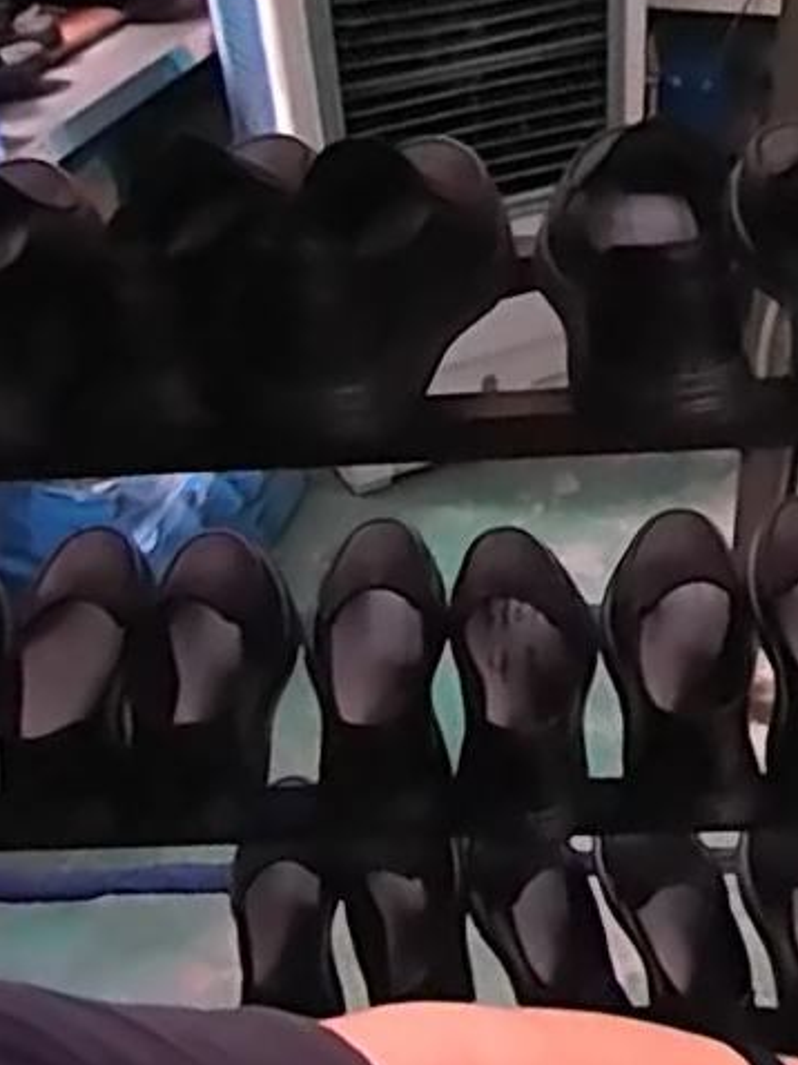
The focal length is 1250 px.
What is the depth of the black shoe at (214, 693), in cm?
87.8
